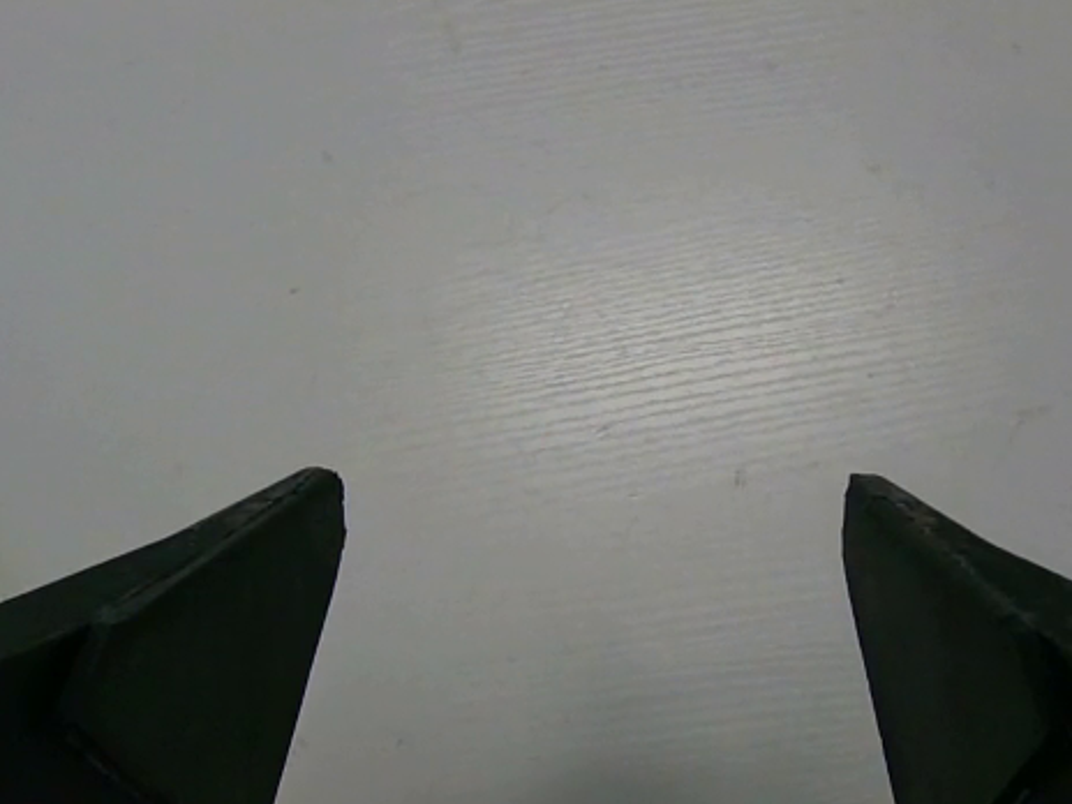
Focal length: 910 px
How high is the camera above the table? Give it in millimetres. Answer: 313
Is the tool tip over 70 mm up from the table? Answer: yes
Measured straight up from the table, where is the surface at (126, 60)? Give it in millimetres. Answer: 0
